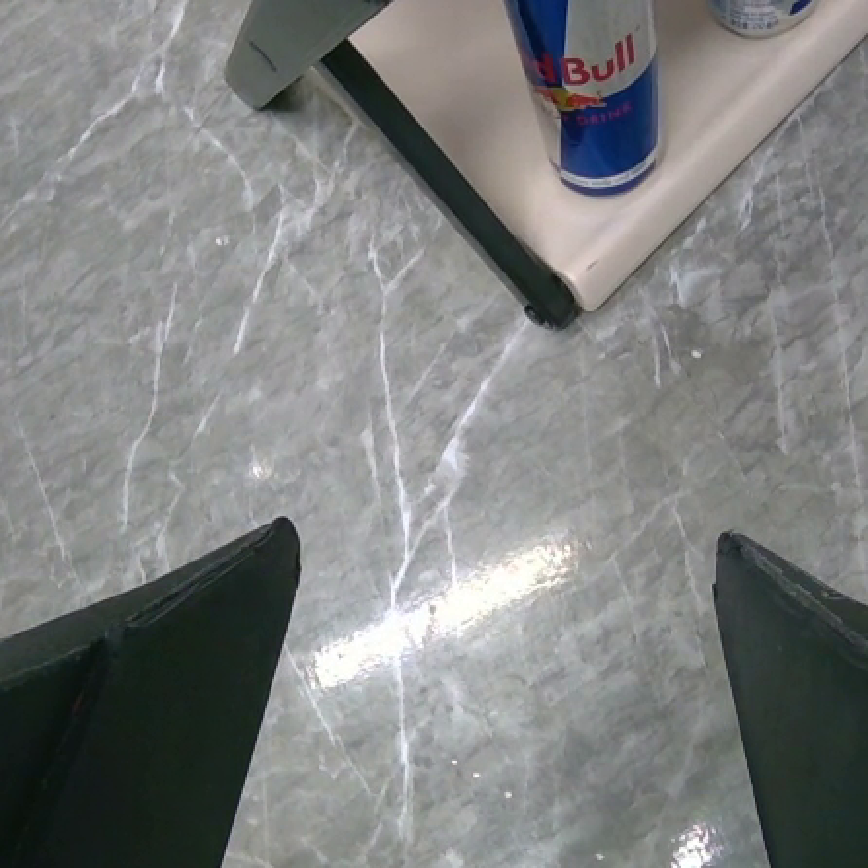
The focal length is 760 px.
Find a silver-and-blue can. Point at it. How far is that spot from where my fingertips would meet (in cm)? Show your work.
Where the fingertips would meet: at (504, 547), depth ≈ 14.9 cm
Silver-and-blue can: at (586, 41), depth ≈ 25.8 cm
Ahead = object depth - fingertip depth = 25.8 - 14.9 = 10.9 cm
Right of the fingertips ≈ 2.4 cm
Down from the fingertips ≈ -15.9 cm
Total distance = sqrt(ahead^2 + right^2 + down^2) = sqrt(10.9^2 + 2.4^2 + (-15.9)^2) = 19.4 cm
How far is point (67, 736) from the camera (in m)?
0.078
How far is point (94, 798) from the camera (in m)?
0.083
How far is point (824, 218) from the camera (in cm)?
35.4
